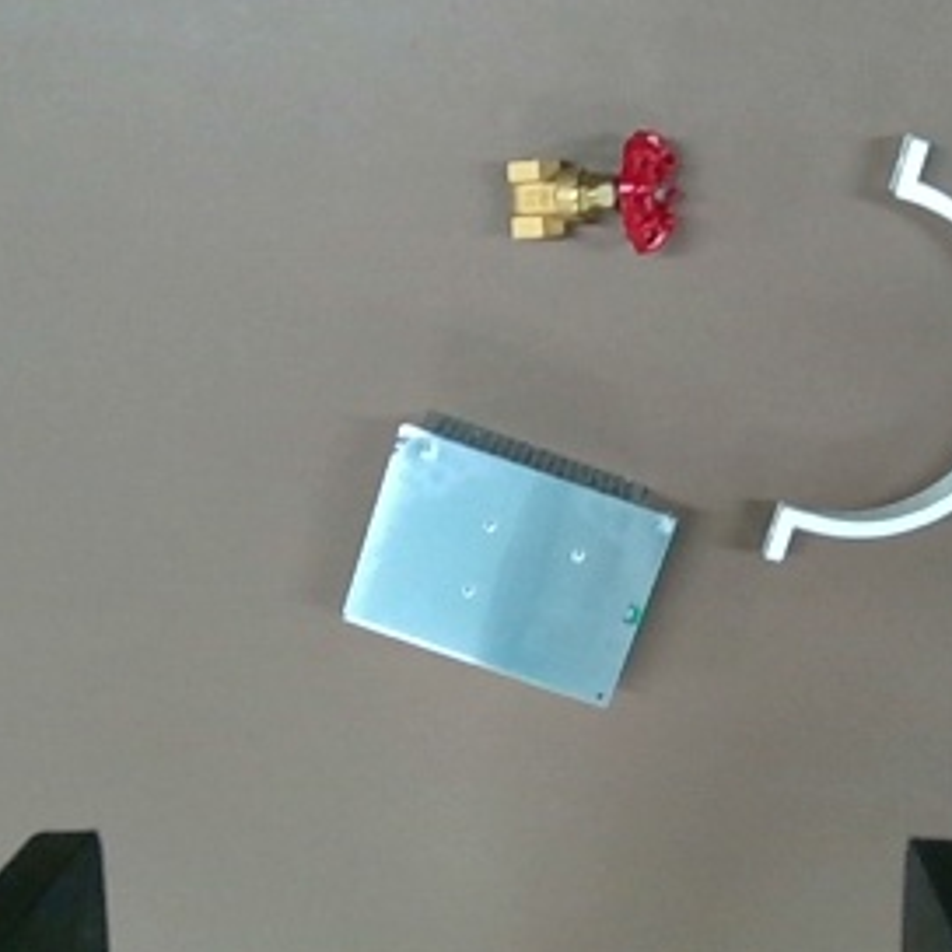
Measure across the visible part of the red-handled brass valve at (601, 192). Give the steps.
Real span ≈ 7.2 cm
Edge pixels: (512, 192), (677, 192)
Apparent span = 677 - 512 = 165 px
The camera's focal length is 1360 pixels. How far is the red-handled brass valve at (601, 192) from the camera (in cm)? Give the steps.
Depth = focal length × real span / apparent span = 1360 × 7.2 / 165 = 59.3 cm
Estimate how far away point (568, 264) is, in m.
0.619
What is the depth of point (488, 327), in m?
0.628
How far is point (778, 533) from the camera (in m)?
0.616
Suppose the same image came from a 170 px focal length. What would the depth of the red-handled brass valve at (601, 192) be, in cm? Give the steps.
Depth = focal length × real span / apparent span = 170 × 7.2 / 165 = 7.4 cm
